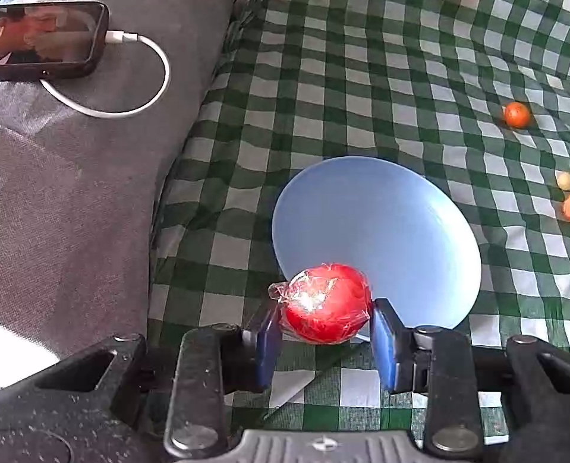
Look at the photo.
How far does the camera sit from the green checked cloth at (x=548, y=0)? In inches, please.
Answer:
Its depth is about 22.1 inches.
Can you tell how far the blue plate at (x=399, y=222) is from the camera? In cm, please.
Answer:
It's roughly 41.0 centimetres from the lens.
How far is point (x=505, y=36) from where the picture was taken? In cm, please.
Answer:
Depth: 62.0 centimetres.
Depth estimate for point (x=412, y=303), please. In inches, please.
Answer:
Roughly 14.3 inches from the viewpoint.
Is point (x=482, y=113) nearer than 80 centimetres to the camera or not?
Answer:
Yes
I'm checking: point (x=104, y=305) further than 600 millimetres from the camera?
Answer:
No
